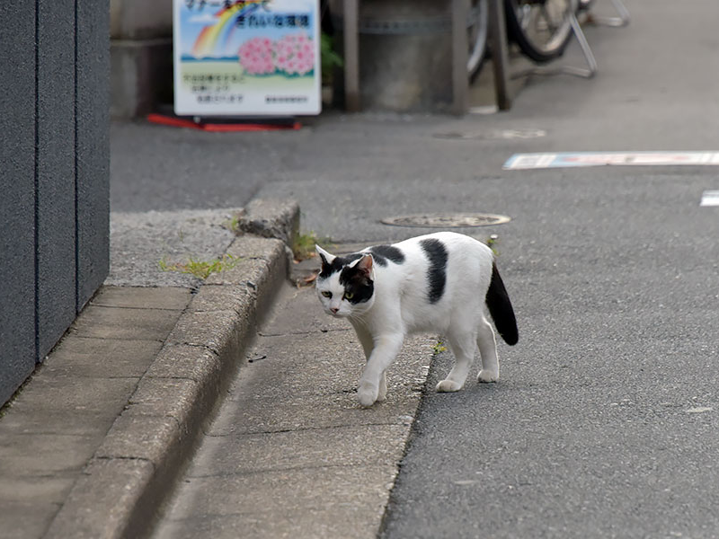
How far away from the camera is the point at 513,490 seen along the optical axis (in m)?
7.41

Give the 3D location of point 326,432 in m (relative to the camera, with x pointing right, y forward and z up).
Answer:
(-0.11, 8.53, -0.54)

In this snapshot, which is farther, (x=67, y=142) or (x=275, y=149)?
(x=275, y=149)

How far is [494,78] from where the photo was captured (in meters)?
26.2

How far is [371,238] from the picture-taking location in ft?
49.2

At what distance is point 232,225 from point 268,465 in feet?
18.9

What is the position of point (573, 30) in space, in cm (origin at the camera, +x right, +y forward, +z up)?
(264, 3170, 294)

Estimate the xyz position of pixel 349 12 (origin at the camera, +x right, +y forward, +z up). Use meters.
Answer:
(-0.10, 24.94, 2.49)

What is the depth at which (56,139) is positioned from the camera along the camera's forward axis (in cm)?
938

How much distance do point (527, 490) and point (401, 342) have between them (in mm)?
1591

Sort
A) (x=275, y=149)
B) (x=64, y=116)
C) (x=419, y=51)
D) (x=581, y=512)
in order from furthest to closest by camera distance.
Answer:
(x=419, y=51) → (x=275, y=149) → (x=64, y=116) → (x=581, y=512)

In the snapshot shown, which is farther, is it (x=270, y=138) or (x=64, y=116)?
(x=270, y=138)

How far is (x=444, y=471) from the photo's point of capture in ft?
25.5

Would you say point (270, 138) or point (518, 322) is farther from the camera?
point (270, 138)

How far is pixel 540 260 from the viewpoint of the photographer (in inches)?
542

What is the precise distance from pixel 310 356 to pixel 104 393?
217cm

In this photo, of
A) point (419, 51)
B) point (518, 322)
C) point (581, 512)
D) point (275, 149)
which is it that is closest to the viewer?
point (581, 512)

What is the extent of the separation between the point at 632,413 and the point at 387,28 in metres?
17.1

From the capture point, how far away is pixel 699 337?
10695 mm

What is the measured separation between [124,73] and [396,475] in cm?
1697

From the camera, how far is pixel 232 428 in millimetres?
8820

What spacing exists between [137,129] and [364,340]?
14.6 metres

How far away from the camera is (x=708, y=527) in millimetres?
6832
